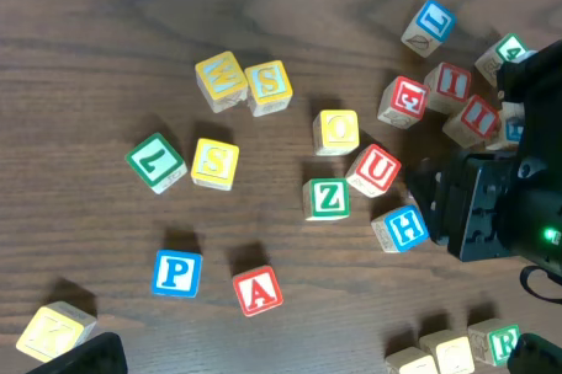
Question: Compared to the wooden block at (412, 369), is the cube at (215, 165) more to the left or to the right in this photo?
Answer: Left.

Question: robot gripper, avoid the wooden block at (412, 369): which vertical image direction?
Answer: Up.

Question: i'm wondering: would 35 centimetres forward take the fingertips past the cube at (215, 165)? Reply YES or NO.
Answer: YES.

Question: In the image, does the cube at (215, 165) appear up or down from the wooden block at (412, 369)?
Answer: Up.

